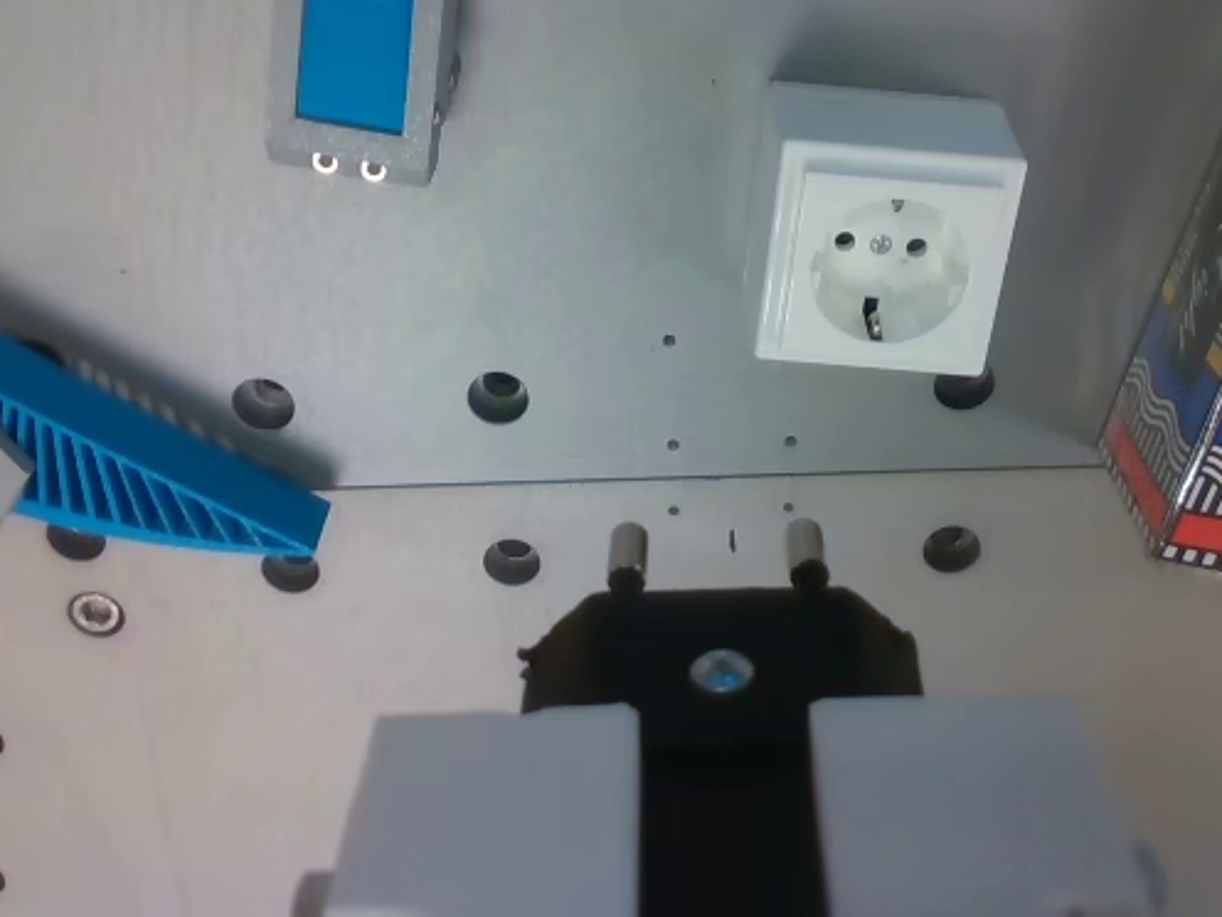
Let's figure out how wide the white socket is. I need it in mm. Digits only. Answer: 62
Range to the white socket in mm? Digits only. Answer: 365
